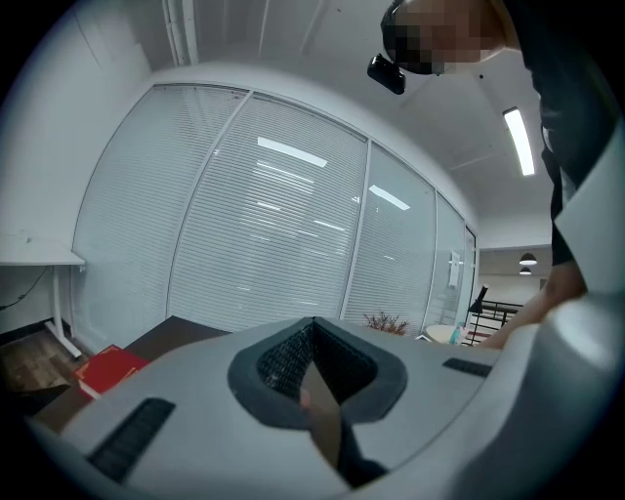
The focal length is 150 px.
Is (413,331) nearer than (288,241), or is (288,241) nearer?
(288,241)

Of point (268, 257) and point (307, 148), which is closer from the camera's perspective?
point (268, 257)

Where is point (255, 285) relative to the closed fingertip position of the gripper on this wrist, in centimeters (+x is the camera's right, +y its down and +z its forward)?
(-33.4, 16.4, 67.8)

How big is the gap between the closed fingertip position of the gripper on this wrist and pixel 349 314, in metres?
0.995

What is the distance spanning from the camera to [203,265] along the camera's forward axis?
27.51 inches

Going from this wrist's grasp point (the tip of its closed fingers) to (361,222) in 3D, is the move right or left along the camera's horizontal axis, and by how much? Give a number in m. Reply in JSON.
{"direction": "right", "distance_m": 0.343}

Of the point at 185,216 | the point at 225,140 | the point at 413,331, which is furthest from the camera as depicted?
the point at 413,331

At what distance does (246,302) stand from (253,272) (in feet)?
0.571

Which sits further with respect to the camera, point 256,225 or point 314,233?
point 314,233

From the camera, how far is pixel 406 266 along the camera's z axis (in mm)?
1203

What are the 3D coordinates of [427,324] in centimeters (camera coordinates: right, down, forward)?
(133.5, 90.9, 135.3)

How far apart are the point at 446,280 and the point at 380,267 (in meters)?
1.335

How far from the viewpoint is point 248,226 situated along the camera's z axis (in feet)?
2.588

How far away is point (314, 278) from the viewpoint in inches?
35.76

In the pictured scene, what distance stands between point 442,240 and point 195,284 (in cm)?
242.3

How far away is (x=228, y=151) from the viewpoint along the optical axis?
2.459 ft

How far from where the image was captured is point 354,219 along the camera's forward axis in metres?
1.024

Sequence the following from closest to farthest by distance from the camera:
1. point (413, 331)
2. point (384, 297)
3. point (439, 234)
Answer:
point (384, 297) < point (413, 331) < point (439, 234)

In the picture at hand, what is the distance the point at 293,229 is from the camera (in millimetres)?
874

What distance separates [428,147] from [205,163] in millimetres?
2607

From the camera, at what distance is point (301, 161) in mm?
906

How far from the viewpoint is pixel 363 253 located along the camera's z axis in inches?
40.67

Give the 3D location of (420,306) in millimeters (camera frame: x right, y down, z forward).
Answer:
(1127, 620, 1289)

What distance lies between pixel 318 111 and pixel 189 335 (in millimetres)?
1671

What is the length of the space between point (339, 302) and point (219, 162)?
1.182m

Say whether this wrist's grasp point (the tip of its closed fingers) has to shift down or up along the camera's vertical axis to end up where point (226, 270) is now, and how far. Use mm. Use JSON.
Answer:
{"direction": "down", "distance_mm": 72}

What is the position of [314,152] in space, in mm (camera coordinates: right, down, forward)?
(13, -672, 943)
